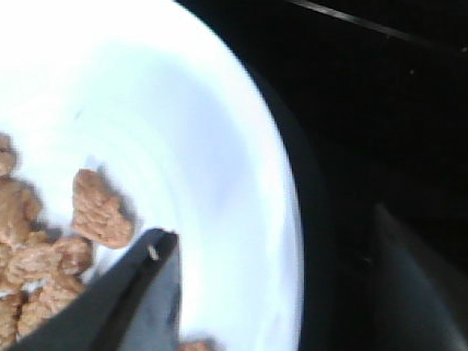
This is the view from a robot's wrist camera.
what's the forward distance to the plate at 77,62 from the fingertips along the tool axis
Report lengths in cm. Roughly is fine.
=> The approach depth from the fingertips to the plate at 77,62 is about 8 centimetres.
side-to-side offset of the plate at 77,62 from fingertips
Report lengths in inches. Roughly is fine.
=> The lateral move that lines the hand up with the plate at 77,62 is 3 inches left.
